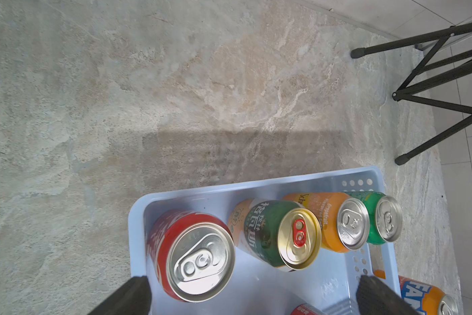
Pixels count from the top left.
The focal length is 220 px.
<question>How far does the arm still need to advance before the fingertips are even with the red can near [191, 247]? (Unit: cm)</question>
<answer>The red can near [191, 247] is 5.9cm ahead.</answer>
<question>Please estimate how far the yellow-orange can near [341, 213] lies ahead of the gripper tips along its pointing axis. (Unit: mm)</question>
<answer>About 129mm.</answer>
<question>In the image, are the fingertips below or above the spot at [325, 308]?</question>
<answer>The fingertips appear above the spot at [325, 308] in the image.</answer>
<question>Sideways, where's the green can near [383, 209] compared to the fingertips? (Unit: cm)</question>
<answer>16.0cm to the right, roughly.</answer>
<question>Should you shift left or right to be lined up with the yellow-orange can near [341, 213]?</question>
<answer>Easy: right.</answer>
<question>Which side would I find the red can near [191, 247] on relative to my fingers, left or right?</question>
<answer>Left.</answer>
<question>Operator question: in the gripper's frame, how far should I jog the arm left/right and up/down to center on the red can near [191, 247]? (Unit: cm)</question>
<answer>To center the red can near [191, 247] on the tool axis, the gripper moves 4.7cm to the left and 4.5cm down.</answer>
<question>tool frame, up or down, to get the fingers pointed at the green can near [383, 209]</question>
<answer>In the tool frame, pointing straight at the green can near [383, 209] requires the gripper to move down.</answer>
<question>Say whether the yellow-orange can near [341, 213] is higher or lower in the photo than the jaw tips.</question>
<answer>The yellow-orange can near [341, 213] is higher in the photo.</answer>
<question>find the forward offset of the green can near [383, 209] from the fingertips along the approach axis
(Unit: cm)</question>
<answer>That'd be 15.8cm.</answer>
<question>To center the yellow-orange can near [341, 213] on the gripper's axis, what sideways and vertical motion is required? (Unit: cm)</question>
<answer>The gripper should go 9.4cm to the right and 7.5cm down.</answer>
